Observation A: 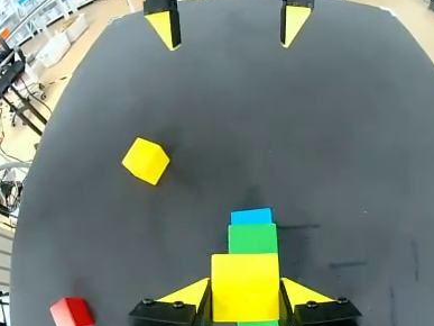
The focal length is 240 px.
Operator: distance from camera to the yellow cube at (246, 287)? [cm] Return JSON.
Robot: {"estimate_cm": 10.1}
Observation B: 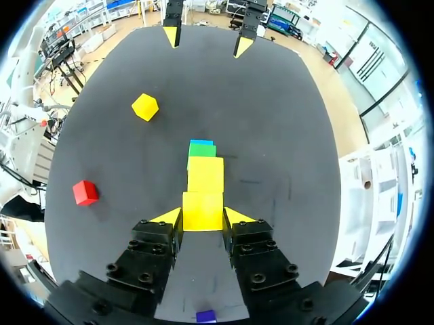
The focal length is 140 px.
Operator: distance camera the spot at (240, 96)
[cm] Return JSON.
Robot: {"estimate_cm": 25.9}
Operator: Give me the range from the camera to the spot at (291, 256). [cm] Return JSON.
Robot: {"estimate_cm": 17.5}
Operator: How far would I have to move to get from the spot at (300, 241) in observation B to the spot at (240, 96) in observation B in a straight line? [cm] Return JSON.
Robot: {"estimate_cm": 29.9}
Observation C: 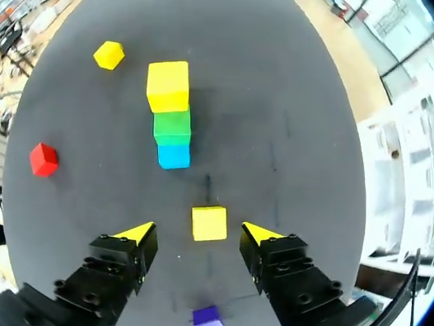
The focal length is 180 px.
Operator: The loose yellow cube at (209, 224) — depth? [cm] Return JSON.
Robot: {"estimate_cm": 15.1}
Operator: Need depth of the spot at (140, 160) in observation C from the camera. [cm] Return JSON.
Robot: {"estimate_cm": 18.2}
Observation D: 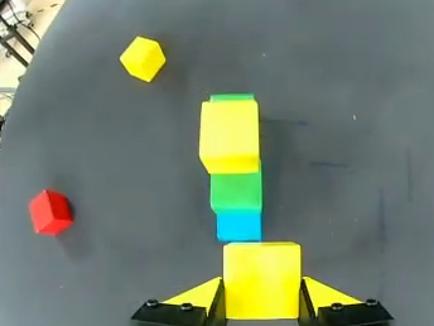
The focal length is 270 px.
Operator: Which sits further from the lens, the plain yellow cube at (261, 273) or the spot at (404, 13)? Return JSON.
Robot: {"estimate": "spot at (404, 13)"}
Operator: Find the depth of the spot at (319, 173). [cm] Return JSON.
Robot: {"estimate_cm": 20.8}
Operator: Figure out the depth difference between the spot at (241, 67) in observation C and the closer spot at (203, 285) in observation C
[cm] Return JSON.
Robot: {"estimate_cm": 6.3}
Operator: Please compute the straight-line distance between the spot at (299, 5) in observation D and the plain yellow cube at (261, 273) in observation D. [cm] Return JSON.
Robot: {"estimate_cm": 30.2}
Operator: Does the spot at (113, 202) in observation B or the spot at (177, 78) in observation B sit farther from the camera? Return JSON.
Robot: {"estimate": "spot at (177, 78) in observation B"}
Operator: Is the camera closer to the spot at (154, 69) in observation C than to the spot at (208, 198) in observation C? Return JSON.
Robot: {"estimate": true}
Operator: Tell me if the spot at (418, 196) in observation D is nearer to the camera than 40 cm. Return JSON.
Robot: {"estimate": true}
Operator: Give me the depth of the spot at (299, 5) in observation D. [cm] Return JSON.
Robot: {"estimate_cm": 27.1}
